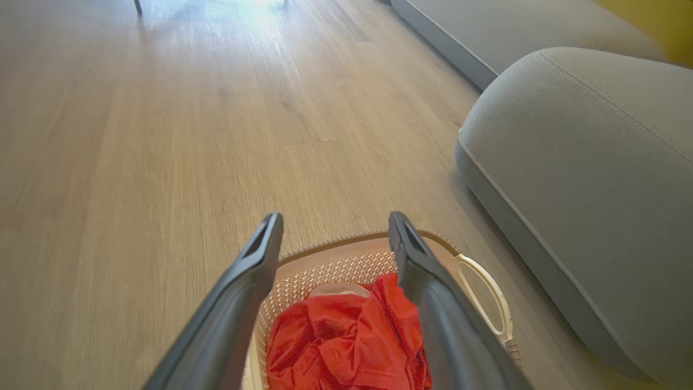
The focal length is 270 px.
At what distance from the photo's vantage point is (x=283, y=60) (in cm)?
91.7

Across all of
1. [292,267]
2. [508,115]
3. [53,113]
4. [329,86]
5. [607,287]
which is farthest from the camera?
[329,86]

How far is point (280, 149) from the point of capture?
0.650m

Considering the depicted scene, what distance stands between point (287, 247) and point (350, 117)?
1.480 ft

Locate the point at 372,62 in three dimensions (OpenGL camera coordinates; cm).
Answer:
(11.2, 48.9, -104.8)

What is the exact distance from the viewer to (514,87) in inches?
19.03

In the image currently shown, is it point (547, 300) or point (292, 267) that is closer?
point (292, 267)

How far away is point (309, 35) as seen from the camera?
1081 mm

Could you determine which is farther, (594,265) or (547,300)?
(547,300)

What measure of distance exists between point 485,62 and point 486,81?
0.236 feet

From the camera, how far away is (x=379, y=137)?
2.484 ft

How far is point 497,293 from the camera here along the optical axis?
1.059ft

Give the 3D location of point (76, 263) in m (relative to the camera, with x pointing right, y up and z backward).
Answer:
(-0.429, -0.124, -0.408)

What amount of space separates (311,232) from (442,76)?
933 mm

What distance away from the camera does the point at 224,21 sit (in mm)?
1011

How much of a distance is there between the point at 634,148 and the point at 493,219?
281 mm

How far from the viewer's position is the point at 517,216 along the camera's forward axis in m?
0.509

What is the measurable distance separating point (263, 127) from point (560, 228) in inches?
26.12

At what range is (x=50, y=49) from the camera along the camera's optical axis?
71.2 cm

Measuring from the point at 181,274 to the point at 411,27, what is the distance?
4.971 ft

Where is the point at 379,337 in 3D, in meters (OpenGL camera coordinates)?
(0.042, -0.184, -0.321)

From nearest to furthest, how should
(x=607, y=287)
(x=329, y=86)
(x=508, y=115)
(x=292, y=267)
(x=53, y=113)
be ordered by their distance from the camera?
1. (x=292, y=267)
2. (x=607, y=287)
3. (x=508, y=115)
4. (x=53, y=113)
5. (x=329, y=86)
